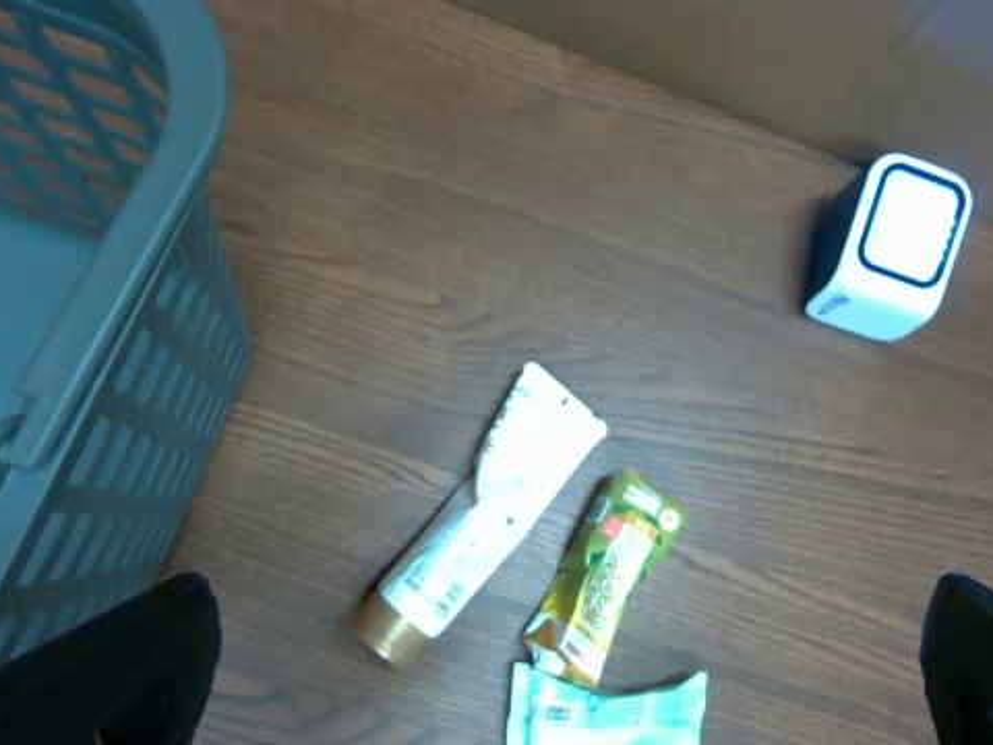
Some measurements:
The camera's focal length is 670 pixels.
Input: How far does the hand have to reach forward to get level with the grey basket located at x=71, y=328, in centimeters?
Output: Approx. 10.5 cm.
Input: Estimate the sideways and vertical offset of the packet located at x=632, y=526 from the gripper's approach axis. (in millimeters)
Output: The sideways and vertical offset from the gripper's axis to the packet located at x=632, y=526 is 47 mm right and 211 mm down.
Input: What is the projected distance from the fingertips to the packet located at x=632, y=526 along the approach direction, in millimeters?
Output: Around 281 mm to go.
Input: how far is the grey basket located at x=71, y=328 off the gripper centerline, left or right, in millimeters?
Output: Looks like 139 mm left.
